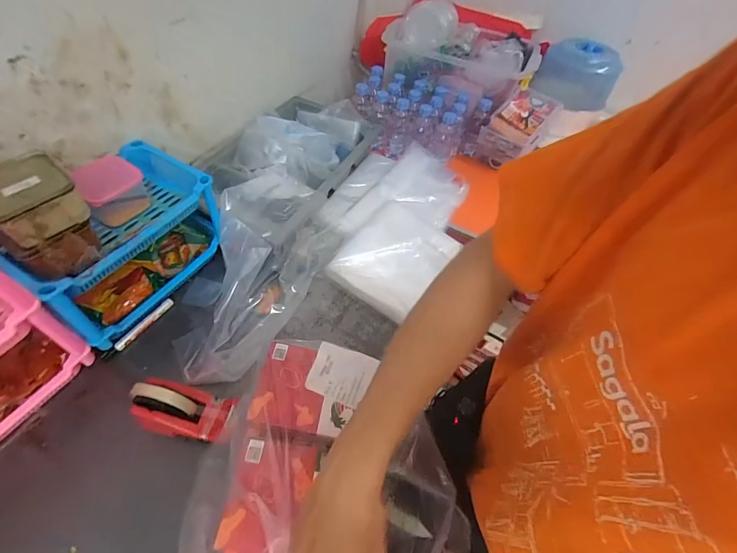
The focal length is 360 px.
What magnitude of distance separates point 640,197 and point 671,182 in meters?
0.019

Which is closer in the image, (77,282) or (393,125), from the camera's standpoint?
(77,282)

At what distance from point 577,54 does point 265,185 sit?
96.1cm

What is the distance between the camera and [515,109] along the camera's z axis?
103.1 cm

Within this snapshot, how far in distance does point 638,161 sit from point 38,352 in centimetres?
82.3

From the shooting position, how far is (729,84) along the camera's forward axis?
20.4cm

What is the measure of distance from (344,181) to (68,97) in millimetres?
561

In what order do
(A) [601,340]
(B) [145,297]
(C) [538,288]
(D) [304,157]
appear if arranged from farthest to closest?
(D) [304,157] → (B) [145,297] → (C) [538,288] → (A) [601,340]

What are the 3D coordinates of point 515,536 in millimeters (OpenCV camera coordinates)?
(122, 218, 320)

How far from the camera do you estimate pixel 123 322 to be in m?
0.597

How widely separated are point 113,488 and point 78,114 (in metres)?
0.581

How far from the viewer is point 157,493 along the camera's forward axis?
0.513 metres

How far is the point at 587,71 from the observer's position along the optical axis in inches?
39.63

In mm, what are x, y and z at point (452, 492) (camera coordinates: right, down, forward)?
(80, 212, 368)

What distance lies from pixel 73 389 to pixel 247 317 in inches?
11.75

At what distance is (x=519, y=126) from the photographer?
1.006m

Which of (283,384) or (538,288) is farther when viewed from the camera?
(283,384)

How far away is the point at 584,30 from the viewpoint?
1169 mm

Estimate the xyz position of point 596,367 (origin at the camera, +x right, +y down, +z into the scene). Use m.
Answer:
(0.156, 0.063, 0.262)

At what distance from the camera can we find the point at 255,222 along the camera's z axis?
69.8 cm

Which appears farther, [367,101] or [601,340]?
[367,101]

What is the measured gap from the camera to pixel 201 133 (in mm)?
804

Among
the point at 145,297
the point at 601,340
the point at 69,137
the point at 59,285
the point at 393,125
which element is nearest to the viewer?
the point at 601,340
